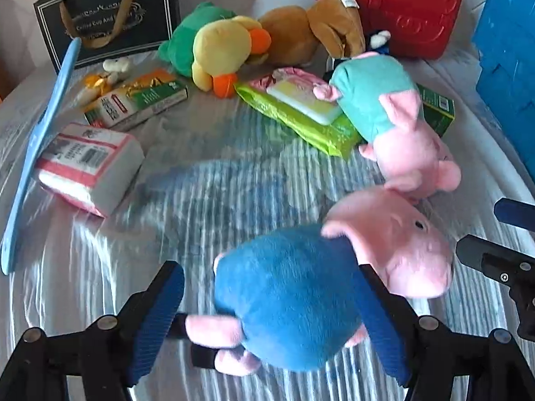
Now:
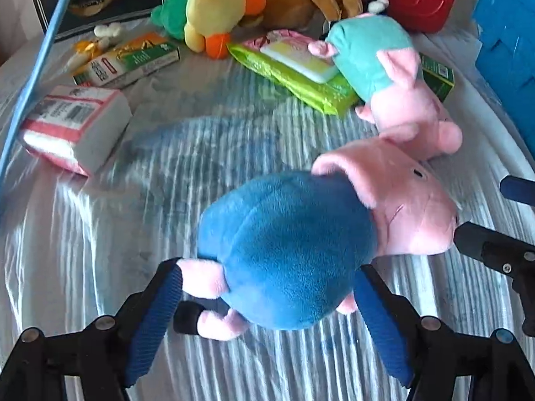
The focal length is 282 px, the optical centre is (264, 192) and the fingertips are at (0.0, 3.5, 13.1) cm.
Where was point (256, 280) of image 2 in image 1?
[270, 332]
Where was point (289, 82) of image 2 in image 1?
[295, 125]
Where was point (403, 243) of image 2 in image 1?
[403, 289]
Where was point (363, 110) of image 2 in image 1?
[366, 149]
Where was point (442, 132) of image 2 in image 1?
[442, 173]
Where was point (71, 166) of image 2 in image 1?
[87, 207]
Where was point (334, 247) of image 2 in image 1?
[340, 305]
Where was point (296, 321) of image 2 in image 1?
[303, 360]
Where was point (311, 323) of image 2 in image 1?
[318, 366]
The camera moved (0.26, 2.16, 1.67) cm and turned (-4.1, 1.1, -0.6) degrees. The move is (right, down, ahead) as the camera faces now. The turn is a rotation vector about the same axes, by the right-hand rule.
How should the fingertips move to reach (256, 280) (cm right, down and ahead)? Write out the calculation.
Match in image 1: (270, 332)
Lens distortion: too large to triangulate
Estimated depth ≈ 14.1 cm
Right of the camera ≈ -0.4 cm
Down from the camera ≈ 4.6 cm
Offset = (right, down, depth) - fingertips = (-0.4, 4.6, 14.1) - (0.0, 3.5, 13.1) = (-0.4, 1.1, 1.0) cm
Would the fingertips close on that exact spot? maybe
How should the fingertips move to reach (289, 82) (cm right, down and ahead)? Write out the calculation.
Match in image 1: (295, 125)
Lens distortion: too large to triangulate
Estimated depth ≈ 28.5 cm
Right of the camera ≈ 2.7 cm
Down from the camera ≈ -11.8 cm
Offset = (right, down, depth) - fingertips = (2.7, -11.8, 28.5) - (0.0, 3.5, 13.1) = (2.7, -15.3, 15.4) cm
Would the fingertips close on that exact spot? no
